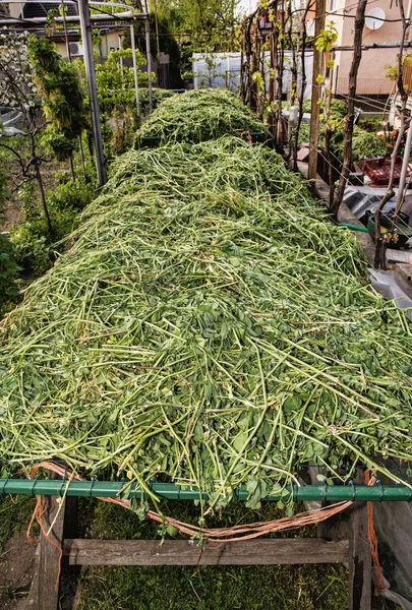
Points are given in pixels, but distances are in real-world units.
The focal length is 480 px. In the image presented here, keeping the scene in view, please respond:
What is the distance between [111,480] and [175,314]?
744 mm

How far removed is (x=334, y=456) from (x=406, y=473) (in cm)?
24

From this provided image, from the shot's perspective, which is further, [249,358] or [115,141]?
[115,141]

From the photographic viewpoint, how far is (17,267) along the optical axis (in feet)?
15.0

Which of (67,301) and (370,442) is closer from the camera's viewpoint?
(370,442)

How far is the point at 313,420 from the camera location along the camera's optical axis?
1729mm

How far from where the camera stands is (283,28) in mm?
6812

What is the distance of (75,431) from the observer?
1.82 m

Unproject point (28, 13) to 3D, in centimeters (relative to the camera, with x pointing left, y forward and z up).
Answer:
(513, 1405, 845)

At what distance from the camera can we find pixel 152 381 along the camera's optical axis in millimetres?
1842

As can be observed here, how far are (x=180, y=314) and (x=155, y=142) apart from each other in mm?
4065

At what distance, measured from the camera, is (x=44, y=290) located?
8.59ft

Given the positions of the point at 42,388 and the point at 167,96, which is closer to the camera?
the point at 42,388

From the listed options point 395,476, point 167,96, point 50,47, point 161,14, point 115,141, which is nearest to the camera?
point 395,476

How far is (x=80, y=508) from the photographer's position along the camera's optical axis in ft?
10.5

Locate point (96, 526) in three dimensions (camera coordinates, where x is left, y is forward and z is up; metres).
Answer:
(0.70, 3.09, -1.41)

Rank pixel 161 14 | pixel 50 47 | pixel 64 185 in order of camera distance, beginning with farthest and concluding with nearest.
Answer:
pixel 161 14
pixel 64 185
pixel 50 47

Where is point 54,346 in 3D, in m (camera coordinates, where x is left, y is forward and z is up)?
(0.68, 2.17, -0.18)

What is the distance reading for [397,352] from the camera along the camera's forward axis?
201 cm

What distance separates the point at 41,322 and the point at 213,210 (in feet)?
5.02

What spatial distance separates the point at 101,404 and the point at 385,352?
1.15 metres

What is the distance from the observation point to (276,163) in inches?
186

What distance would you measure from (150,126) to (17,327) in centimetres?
416
